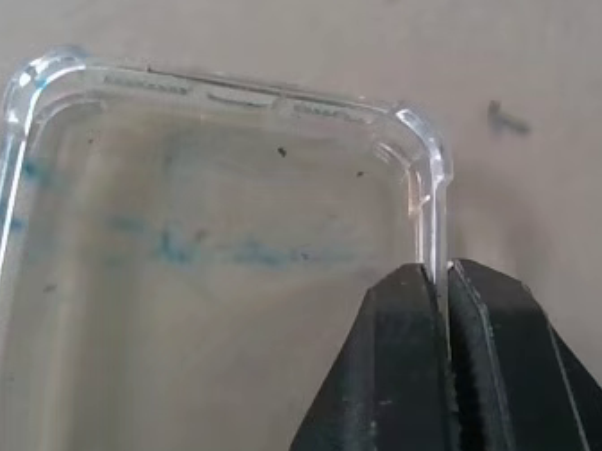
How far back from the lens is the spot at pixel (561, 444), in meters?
About 0.060 m.
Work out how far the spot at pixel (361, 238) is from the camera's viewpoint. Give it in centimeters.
About 11.0 cm.
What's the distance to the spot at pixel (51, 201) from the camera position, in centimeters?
About 10.4 cm.
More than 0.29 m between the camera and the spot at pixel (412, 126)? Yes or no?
No.
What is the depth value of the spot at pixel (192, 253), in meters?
About 0.105 m.
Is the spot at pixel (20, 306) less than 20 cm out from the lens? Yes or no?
Yes.
